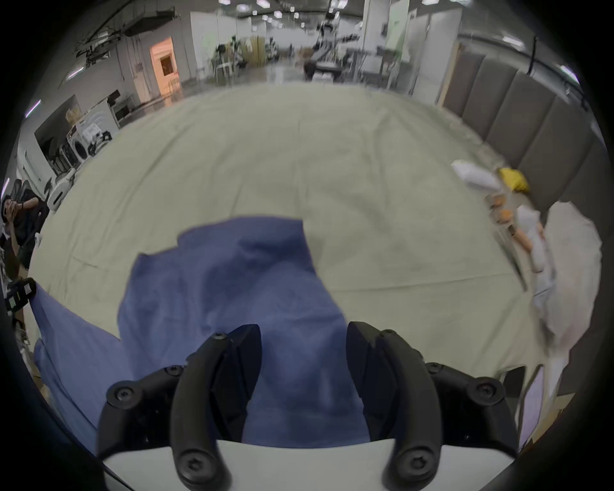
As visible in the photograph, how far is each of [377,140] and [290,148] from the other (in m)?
0.147

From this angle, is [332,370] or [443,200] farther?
[443,200]

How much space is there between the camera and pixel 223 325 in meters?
0.158

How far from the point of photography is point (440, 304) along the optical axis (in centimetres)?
12.7

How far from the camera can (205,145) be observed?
24.1cm

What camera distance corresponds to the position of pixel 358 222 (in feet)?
0.548

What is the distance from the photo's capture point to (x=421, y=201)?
187 mm

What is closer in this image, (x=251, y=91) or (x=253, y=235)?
(x=253, y=235)

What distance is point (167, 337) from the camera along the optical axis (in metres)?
0.146

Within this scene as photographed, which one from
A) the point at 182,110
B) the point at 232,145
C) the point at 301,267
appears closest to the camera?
the point at 301,267

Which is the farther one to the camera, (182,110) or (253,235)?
(182,110)

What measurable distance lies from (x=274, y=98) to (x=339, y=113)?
0.197 m

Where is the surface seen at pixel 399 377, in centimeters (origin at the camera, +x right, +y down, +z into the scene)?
(4.4, 6.3, 6.5)

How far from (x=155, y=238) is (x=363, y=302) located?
0.702 feet

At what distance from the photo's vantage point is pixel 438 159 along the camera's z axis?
0.798 ft

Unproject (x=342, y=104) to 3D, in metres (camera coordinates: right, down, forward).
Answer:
(0.086, -0.343, 0.349)

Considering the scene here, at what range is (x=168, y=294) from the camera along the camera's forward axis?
0.167 metres

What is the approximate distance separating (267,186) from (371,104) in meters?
0.426

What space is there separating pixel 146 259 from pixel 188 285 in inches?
2.22

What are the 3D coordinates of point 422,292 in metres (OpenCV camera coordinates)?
(0.099, 0.040, 0.134)

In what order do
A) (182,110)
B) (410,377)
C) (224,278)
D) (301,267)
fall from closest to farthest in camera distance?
(410,377)
(301,267)
(224,278)
(182,110)

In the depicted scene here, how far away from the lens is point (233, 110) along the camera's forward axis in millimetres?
326

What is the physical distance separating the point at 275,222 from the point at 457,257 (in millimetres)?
188
